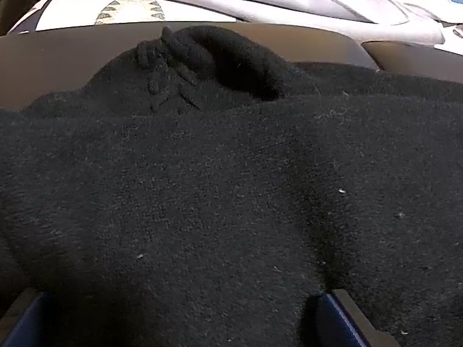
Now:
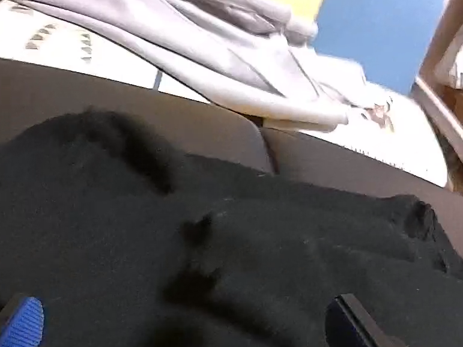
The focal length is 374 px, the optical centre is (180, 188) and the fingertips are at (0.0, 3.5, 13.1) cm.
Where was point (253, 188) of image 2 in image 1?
[372, 85]
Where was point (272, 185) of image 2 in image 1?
[391, 81]
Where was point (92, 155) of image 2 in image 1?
[178, 80]
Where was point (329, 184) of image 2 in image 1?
[451, 79]
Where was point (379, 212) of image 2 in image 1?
out of view
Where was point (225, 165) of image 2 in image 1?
[335, 68]
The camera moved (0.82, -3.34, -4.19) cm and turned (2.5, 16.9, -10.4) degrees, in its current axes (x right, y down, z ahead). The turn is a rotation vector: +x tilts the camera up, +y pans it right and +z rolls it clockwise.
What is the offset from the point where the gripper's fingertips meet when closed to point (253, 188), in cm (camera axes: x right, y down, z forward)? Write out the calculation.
In image 1: (372, 85)
Lens distortion: too large to triangulate
Estimated depth: about 25.3 cm
Right of the camera = (x - centre x) * depth / focal length = (253 - 180) * 25.3 / 374 = 4.9 cm
Down from the camera = (y - centre y) * depth / focal length = (188 - 188) * 25.3 / 374 = 0.0 cm
From the fingertips = (right, down, depth) - fingertips = (4.9, 0.0, 25.3) - (0.0, 3.5, 13.1) = (4.9, -3.5, 12.2) cm
Is that point where the fingertips would close? no
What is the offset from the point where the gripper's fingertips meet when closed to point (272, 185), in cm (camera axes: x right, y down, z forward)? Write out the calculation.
In image 1: (391, 81)
Lens distortion: too large to triangulate
Estimated depth: about 26.0 cm
Right of the camera = (x - centre x) * depth / focal length = (272 - 180) * 26.0 / 374 = 6.4 cm
Down from the camera = (y - centre y) * depth / focal length = (185 - 188) * 26.0 / 374 = -0.2 cm
From the fingertips = (right, down, depth) - fingertips = (6.4, -0.2, 26.0) - (0.0, 3.5, 13.1) = (6.4, -3.7, 12.9) cm
Is that point where the fingertips would close? no
